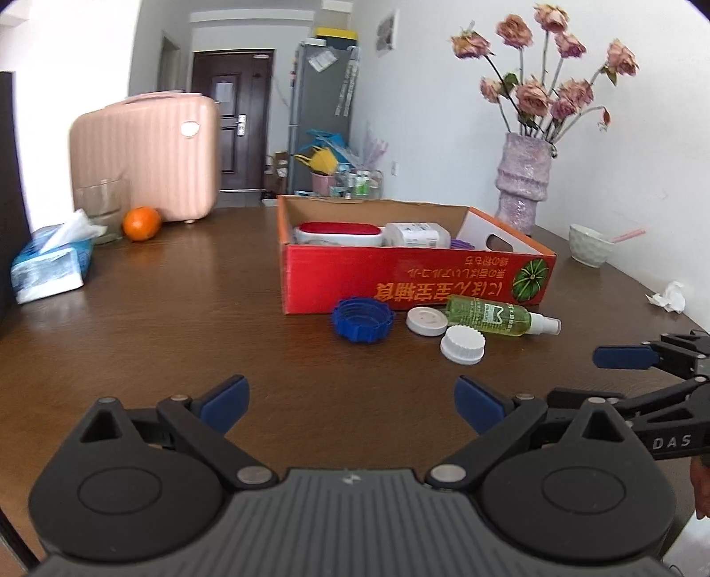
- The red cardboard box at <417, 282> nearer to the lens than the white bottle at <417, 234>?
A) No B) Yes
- B) Yes
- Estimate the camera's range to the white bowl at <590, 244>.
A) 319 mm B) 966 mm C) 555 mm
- C) 555 mm
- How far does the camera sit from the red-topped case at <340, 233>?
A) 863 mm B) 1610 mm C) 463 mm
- C) 463 mm
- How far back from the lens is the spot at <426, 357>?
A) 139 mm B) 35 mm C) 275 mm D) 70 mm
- C) 275 mm
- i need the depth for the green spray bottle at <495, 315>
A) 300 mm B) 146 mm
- A) 300 mm
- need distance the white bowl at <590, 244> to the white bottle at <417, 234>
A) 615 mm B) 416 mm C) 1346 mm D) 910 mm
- B) 416 mm
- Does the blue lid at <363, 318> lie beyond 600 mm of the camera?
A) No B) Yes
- A) No
